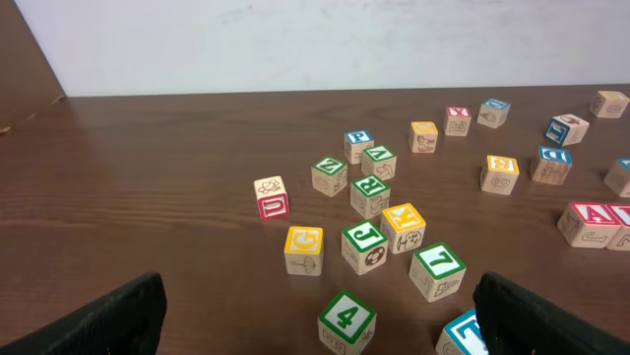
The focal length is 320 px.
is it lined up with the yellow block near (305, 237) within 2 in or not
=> no
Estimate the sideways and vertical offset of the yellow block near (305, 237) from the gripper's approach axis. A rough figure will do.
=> left by 1 cm, then down by 9 cm
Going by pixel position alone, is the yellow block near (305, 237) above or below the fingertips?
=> above
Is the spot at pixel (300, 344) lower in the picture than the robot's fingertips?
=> yes
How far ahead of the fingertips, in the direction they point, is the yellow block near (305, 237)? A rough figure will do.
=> 15 cm
